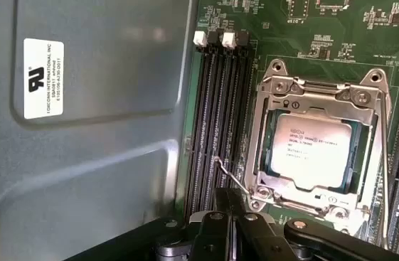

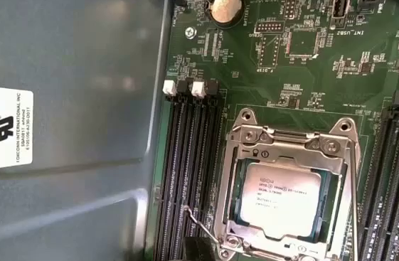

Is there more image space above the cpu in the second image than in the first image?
yes

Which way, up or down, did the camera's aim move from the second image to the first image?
down

